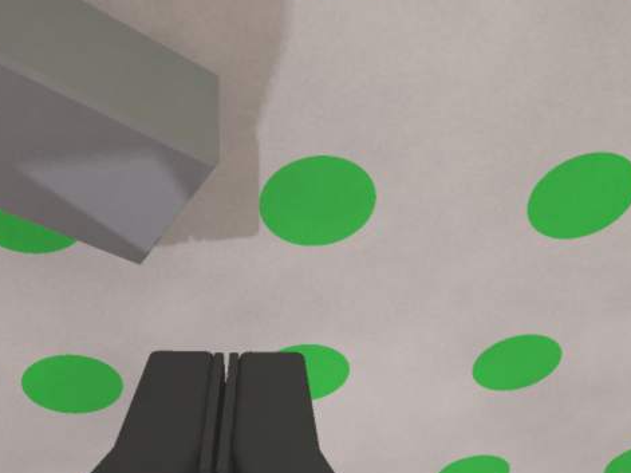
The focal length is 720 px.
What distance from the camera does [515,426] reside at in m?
0.177

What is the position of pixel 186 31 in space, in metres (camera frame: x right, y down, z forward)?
(-0.018, -0.028, 0.098)

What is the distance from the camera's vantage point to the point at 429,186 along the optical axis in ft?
0.399

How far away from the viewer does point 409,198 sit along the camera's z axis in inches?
4.84

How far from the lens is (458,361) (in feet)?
0.511

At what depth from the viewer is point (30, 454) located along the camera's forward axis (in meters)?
0.162

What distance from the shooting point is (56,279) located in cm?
12.7

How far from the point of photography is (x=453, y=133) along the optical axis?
0.375 ft

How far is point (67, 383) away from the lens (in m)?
0.147

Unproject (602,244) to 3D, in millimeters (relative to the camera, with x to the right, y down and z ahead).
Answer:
(54, 1, 136)

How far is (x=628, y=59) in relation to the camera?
0.109m

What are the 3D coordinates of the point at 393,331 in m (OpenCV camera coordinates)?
(0.016, 0.019, 0.147)
